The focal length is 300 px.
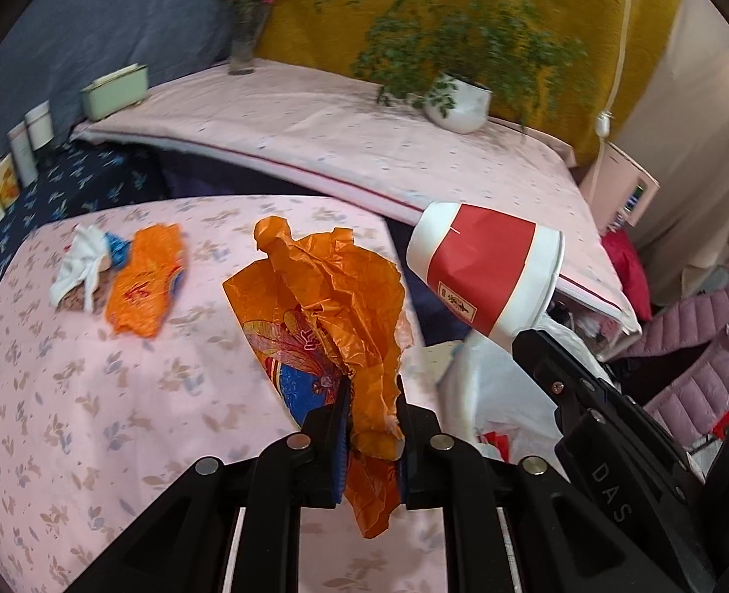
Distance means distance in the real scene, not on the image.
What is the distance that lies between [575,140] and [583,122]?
0.240ft

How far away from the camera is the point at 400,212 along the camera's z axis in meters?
0.405

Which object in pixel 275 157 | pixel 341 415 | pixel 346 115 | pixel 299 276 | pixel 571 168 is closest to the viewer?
pixel 341 415

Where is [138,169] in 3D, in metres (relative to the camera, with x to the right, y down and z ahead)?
(-0.562, -0.318, 0.549)

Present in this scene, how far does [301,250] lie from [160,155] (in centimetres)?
76.9

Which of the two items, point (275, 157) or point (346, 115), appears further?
point (346, 115)

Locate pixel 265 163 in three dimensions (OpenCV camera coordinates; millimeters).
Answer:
(-150, -203, 414)

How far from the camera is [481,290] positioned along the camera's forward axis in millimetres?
151

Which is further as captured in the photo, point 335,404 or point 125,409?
point 125,409

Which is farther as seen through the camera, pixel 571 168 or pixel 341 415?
pixel 571 168

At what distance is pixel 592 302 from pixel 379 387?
43.9 cm

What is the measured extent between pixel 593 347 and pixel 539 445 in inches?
17.52

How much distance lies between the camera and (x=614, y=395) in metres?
0.105

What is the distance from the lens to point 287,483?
6.0 cm

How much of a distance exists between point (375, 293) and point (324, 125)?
0.515 metres

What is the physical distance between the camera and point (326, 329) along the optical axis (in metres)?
0.121

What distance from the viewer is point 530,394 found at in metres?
0.396

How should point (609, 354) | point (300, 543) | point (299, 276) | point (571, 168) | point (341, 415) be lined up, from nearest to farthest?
point (341, 415) → point (299, 276) → point (300, 543) → point (609, 354) → point (571, 168)

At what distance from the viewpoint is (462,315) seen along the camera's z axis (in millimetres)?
163

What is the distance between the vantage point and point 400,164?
45.7 cm

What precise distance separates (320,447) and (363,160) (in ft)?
1.403

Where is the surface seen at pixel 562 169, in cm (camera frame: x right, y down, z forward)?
(57.1, -37.3, 69.0)

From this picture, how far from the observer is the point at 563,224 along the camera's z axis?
0.486m
